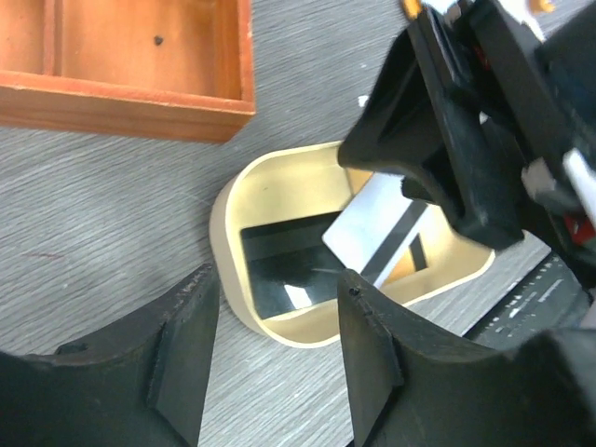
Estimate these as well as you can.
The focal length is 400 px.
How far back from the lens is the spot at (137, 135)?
approx. 0.214m
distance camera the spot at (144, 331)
approx. 0.084m
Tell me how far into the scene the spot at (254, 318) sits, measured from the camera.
approx. 0.201m
